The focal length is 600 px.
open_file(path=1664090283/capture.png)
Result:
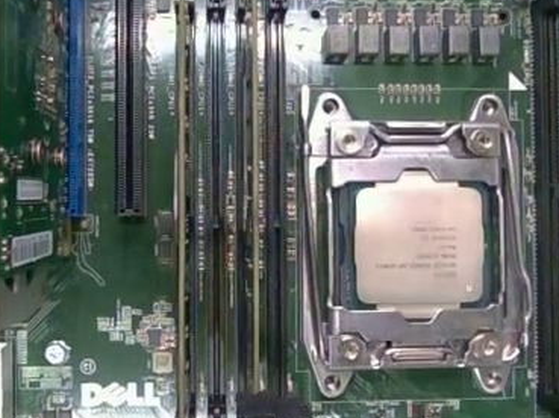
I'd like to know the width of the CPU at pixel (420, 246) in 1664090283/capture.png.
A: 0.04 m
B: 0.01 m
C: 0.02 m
A
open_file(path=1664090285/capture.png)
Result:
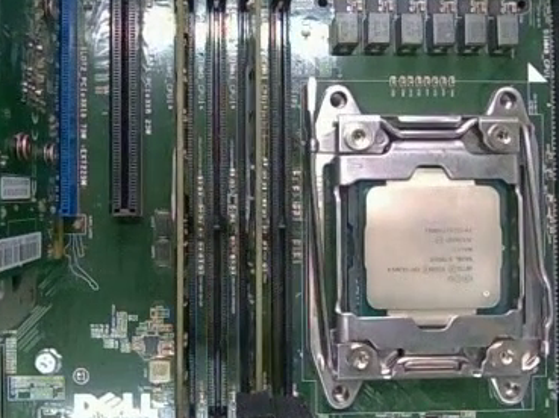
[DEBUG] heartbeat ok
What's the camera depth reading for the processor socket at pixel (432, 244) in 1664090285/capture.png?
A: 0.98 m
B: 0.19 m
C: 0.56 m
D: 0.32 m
B
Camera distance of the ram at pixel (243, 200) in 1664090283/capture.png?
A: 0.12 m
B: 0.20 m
B
